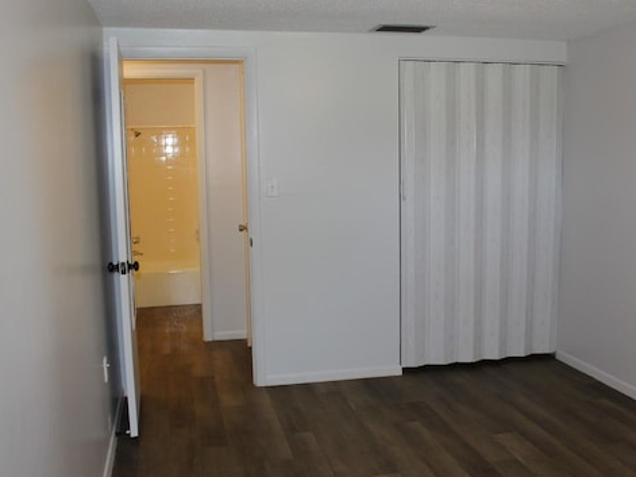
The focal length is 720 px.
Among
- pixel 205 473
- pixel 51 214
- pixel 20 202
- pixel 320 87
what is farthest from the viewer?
pixel 320 87

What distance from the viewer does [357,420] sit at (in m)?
3.98

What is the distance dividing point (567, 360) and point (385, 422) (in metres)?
1.68

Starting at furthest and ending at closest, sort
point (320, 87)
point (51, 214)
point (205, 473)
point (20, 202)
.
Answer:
point (320, 87) → point (205, 473) → point (51, 214) → point (20, 202)

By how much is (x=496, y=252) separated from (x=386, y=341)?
3.18 feet

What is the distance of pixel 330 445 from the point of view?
3680mm

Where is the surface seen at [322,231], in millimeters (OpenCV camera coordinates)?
(27, -42, 4566)

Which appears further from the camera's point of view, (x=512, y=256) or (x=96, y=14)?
(x=512, y=256)

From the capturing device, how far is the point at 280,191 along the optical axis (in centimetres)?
448

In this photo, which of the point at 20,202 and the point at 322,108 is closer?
the point at 20,202

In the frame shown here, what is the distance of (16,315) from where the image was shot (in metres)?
1.73

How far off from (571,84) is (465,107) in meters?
0.74

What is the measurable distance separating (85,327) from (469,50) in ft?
9.87

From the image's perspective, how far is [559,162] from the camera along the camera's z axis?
4894mm

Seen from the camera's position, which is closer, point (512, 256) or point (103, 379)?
point (103, 379)

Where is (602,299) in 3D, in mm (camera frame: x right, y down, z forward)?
(1808, 386, 4495)

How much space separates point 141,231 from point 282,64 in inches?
160

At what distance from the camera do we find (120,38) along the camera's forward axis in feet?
13.9

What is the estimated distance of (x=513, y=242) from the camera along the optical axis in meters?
4.91

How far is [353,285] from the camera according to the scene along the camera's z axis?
4652mm

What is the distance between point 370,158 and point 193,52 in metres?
1.25

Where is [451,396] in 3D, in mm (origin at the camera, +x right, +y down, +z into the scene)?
(814, 962, 4345)

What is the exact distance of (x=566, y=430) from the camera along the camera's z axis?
3769 mm
